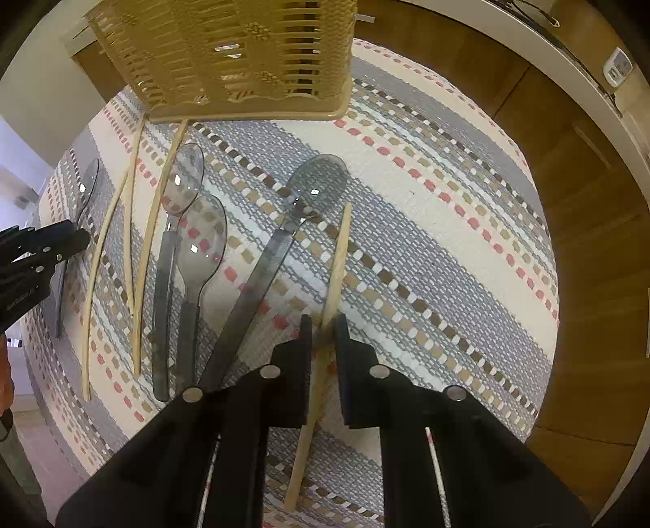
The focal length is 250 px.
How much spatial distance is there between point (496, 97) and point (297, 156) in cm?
36.6

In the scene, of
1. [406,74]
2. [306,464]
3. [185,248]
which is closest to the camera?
[306,464]

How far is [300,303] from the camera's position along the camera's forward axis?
13.4 centimetres

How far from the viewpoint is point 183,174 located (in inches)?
6.04

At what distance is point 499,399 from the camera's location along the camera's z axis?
4.69 inches

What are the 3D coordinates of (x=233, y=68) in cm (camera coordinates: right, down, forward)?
(-5.9, -12.7, 11.8)

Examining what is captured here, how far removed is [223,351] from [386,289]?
0.099 meters

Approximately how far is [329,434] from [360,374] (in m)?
0.066

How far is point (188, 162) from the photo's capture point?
0.513 ft

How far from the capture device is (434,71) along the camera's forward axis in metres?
0.269

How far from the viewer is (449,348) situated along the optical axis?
0.420 feet

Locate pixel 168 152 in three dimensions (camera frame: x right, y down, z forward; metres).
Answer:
(-0.126, -0.090, 0.159)

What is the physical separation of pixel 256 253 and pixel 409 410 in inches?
4.44

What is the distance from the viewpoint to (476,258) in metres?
0.141

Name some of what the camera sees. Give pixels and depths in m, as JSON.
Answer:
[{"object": "chopstick", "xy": [339, 260], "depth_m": 0.139}]

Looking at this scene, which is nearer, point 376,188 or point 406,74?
point 376,188

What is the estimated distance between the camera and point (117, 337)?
0.125m

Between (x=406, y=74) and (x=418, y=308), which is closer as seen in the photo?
(x=418, y=308)
